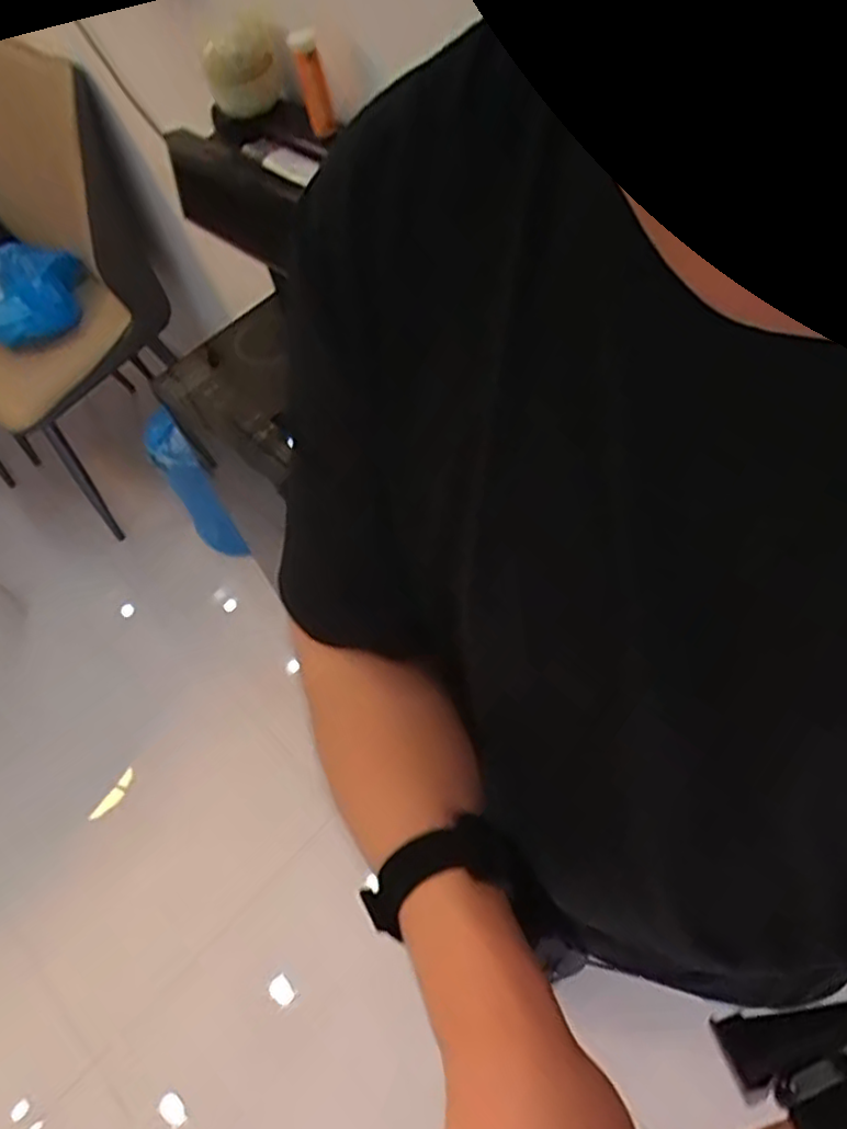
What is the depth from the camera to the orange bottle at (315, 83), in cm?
77.6
